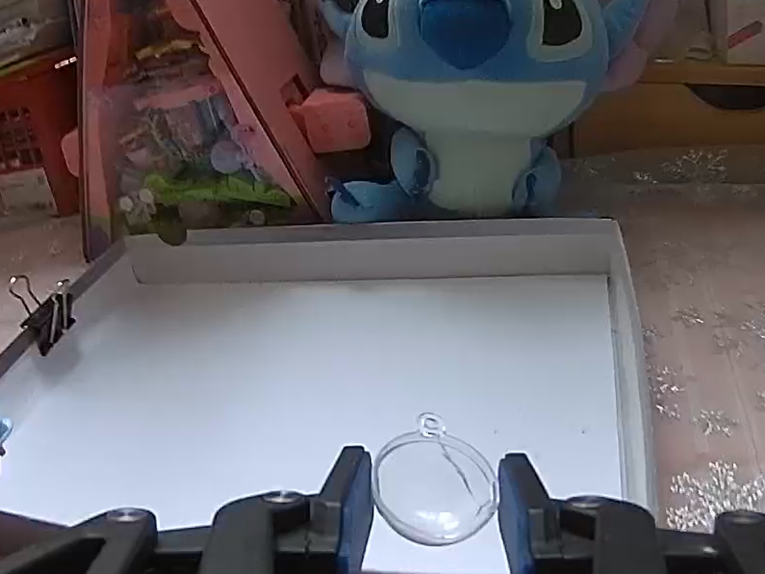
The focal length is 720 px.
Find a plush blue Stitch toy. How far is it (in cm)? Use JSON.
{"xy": [476, 39], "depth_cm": 34.6}
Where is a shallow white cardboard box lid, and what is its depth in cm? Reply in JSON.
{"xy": [219, 364], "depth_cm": 35.0}
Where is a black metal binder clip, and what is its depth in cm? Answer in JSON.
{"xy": [48, 317], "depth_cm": 34.9}
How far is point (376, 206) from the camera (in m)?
0.395
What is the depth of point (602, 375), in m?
0.312
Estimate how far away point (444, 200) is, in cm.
39.5
